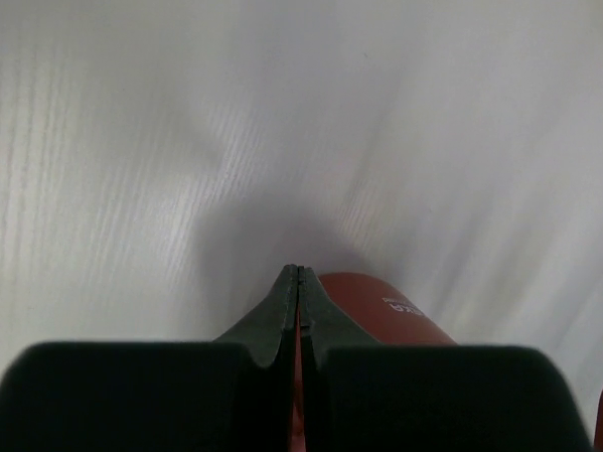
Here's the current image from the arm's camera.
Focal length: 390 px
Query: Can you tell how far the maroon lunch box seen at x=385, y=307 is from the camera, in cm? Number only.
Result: 22.1
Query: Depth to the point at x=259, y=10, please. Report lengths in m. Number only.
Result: 0.197
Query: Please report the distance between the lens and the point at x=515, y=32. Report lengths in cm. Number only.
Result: 25.3
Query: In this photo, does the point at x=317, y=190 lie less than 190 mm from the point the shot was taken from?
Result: No.
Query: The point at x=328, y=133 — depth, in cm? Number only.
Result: 23.6
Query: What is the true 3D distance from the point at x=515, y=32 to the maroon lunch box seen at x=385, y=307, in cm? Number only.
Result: 19.9
